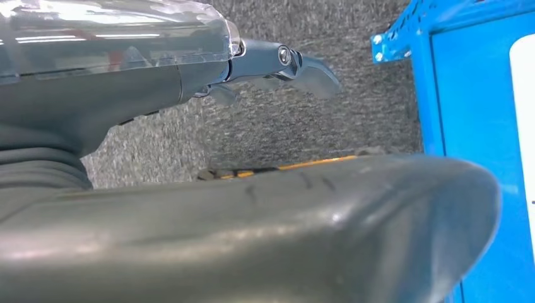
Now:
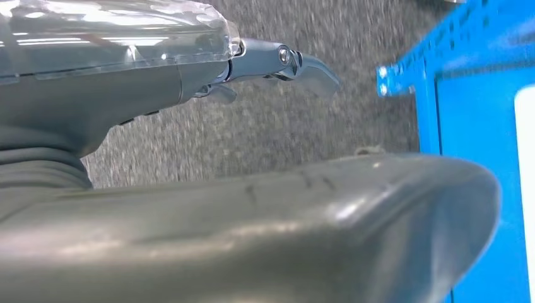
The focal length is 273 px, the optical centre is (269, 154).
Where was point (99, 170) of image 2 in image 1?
[102, 161]
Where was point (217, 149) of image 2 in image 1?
[218, 131]
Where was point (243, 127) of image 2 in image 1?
[242, 107]
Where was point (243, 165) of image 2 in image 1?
[244, 145]
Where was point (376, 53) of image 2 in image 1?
[370, 20]
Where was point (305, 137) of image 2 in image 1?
[304, 113]
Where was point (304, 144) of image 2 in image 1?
[303, 121]
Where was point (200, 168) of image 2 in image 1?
[202, 151]
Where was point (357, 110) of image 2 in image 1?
[354, 81]
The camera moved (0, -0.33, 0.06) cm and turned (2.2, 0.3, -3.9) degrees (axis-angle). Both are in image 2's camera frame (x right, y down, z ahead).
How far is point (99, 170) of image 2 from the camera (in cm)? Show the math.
Match in image 1: (102, 161)
Lens distortion: small
Corrected for the turn = (102, 161) rotated by (-2.2, -0.3, 3.9) degrees = (99, 160)
Shift in y = 160 - 170 = -10 px
Pixels from centre = 160 - 154 = 6 px
Depth = (focal length × move down - pixels from centre × move ahead) / shift = (273 × (-0.33) - 6 × 0.06) / (-10) = (-90.09 - 0.36) / (-10) = -90.45 / (-10) = 9.0 cm
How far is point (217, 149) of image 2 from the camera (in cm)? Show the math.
Match in image 1: (218, 131)
Lens distortion: small
Corrected for the turn = (218, 131) rotated by (-2.2, -0.3, 3.9) degrees = (218, 138)
Shift in y = 138 - 149 = -11 px
Pixels from centre = 138 - 154 = -16 px
Depth = (focal length × move down - pixels from centre × move ahead) / shift = (273 × (-0.33) - (-16) × 0.06) / (-11) = (-90.09 - (-0.96)) / (-11) = -89.13 / (-11) = 8.1 cm
